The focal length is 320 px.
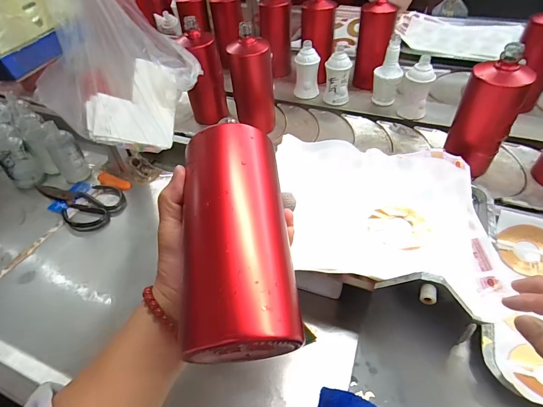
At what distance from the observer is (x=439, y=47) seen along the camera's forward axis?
37.79 inches

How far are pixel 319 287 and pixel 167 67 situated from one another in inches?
17.71

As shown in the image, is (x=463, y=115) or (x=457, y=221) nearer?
(x=457, y=221)

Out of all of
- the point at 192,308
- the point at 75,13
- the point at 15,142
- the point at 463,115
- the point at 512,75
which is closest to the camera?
the point at 192,308

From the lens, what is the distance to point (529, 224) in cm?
48.4

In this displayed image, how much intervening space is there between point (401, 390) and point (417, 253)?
0.554 ft

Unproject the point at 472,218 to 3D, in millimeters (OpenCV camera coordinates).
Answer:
(299, 22, 479)

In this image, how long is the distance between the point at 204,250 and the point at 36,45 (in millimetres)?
386

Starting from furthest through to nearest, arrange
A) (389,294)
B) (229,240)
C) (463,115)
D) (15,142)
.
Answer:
(15,142), (463,115), (389,294), (229,240)

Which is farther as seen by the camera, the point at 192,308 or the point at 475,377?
the point at 475,377

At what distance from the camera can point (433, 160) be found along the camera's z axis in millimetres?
541

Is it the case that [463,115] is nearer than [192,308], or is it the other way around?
[192,308]

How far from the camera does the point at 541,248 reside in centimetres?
47.9

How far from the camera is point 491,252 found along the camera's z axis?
1.371ft

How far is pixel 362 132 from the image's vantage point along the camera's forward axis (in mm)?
691

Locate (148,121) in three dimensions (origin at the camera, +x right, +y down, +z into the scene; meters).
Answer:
(-0.218, -0.145, 0.575)

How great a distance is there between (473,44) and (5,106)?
3.980 feet

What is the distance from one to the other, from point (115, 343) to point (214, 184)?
14.7 cm

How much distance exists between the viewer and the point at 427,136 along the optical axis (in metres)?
0.673

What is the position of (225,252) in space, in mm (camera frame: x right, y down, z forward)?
(-32, 35, 228)

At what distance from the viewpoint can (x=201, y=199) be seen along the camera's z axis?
9.92 inches

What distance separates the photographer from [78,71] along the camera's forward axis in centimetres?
46.3

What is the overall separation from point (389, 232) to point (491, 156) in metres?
0.255
